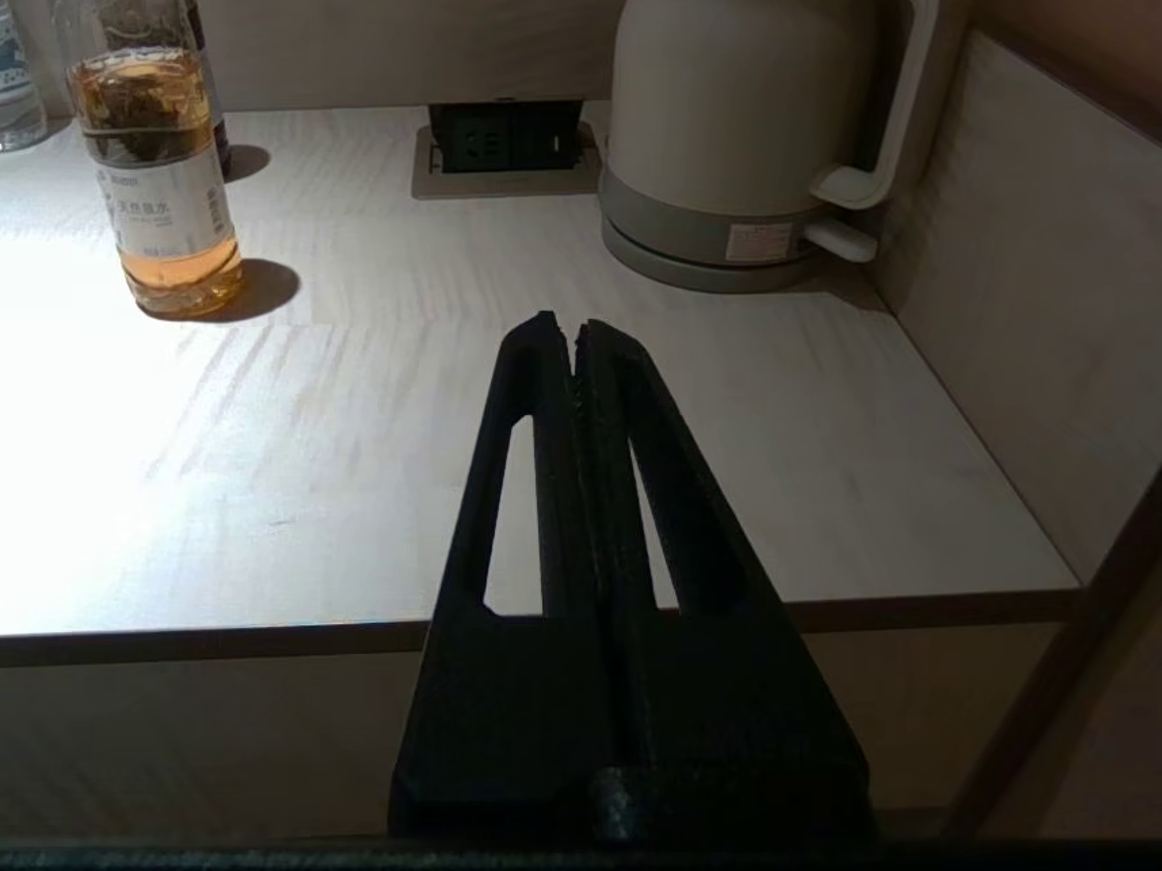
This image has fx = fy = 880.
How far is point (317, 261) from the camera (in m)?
0.535
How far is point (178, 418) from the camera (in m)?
0.420
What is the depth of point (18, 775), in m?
0.360
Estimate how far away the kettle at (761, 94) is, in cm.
45.4
